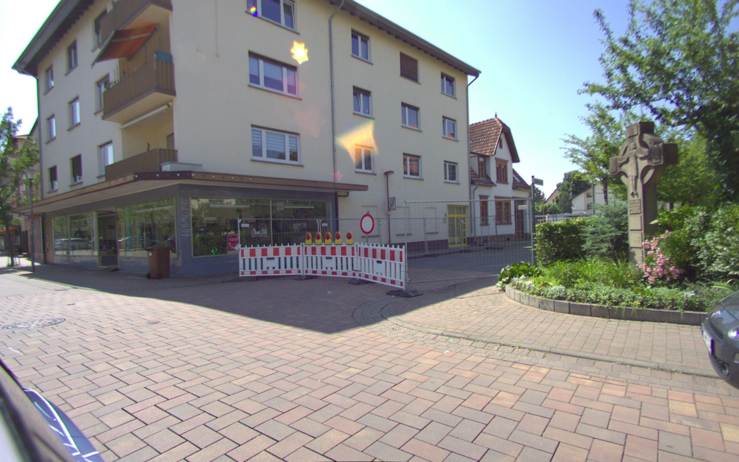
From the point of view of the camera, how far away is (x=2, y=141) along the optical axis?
892 inches

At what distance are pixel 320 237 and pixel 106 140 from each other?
35.4ft

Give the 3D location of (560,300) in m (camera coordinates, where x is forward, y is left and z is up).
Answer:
(6.08, -3.12, -1.09)

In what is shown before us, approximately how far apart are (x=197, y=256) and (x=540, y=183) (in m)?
12.6

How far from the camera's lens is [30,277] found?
16237 mm

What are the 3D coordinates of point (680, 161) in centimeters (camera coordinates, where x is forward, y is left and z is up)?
(623, -514, 108)

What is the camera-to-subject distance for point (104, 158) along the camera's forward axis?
1747 centimetres

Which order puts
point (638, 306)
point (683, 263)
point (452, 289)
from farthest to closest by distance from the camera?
point (452, 289) → point (683, 263) → point (638, 306)

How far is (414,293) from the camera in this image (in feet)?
28.2

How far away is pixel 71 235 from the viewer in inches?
824

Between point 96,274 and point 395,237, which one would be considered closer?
point 96,274

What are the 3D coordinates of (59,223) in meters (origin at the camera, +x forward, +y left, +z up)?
(22.35, 17.74, 0.35)

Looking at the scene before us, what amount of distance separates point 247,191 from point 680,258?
514 inches

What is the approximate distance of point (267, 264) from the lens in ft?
50.4

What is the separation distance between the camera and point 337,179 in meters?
18.2

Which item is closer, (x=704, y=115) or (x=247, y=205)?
(x=704, y=115)

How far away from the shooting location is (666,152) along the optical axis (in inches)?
246

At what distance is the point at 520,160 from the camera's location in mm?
31971

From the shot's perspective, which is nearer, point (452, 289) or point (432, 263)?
point (452, 289)

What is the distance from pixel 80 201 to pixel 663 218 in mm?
21186

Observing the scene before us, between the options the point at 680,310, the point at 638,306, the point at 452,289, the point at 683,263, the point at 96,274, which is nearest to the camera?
the point at 680,310

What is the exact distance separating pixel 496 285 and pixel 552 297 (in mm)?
3213

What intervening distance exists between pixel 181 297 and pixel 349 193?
427 inches
